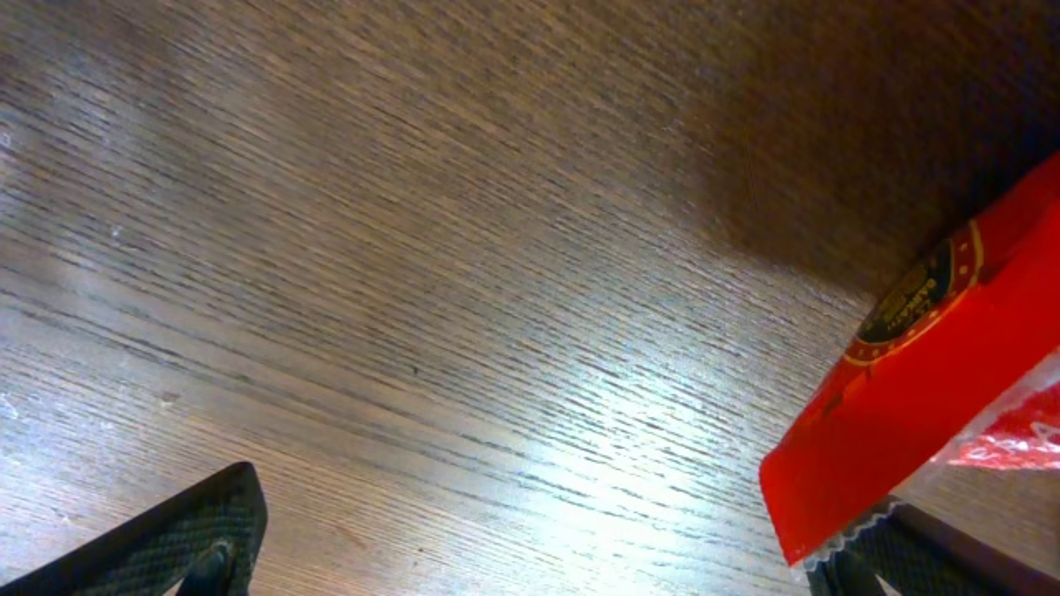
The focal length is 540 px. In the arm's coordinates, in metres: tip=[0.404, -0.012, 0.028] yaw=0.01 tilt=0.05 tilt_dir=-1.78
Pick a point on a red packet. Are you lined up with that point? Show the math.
Red packet: at (939, 388)
Where the gripper would land: (530, 362)
Gap right in the image ≈ 0.056 m
Gap up in the image ≈ 0.030 m (measured parallel to the ground, though from here the point appears below the landing spot)
Image right, in the arm's axes = (cos(yaw), sin(yaw)) = (cos(0.01), sin(0.01)) = (1.000, 0.010)
Image up, in the arm's axes = (-sin(yaw), cos(yaw)) = (-0.010, 1.000)
Move = gap right × image right + gap up × image up = 0.056 × (1.000, 0.010) + 0.030 × (-0.010, 1.000) = (0.056, 0.031) m
Goal = tip + move = (0.404, -0.012) + (0.056, 0.031) = (0.460, 0.019) m
Distance to move = √(0.056² + 0.031²) = 0.064 m
Lined up (within 0.02 m)? 0.064 ≥ 0.02, so no
